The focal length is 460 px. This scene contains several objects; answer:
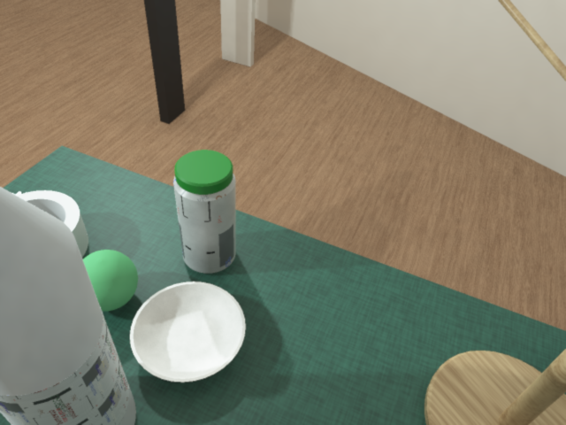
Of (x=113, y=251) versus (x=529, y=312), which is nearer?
(x=113, y=251)

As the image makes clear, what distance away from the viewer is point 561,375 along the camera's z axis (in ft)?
1.173

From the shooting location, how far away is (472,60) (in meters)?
2.270

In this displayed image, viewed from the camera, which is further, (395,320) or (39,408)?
(395,320)

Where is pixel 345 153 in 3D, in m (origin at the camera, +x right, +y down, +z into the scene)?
(0.300, -0.283, 2.200)

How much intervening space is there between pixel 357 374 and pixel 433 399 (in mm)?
77

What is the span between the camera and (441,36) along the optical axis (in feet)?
7.648

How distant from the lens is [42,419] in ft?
1.036

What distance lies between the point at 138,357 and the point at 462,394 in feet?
1.065

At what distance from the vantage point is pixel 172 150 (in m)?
2.125

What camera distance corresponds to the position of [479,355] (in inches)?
19.29

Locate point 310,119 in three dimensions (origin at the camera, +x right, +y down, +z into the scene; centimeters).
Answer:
(14.6, -48.9, 239.6)

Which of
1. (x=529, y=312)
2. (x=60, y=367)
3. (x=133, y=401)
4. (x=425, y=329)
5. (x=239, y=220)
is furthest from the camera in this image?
(x=529, y=312)

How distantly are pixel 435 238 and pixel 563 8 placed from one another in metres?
1.099

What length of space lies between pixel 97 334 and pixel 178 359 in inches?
6.78

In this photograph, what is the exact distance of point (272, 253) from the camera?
590mm

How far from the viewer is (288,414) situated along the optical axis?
445mm
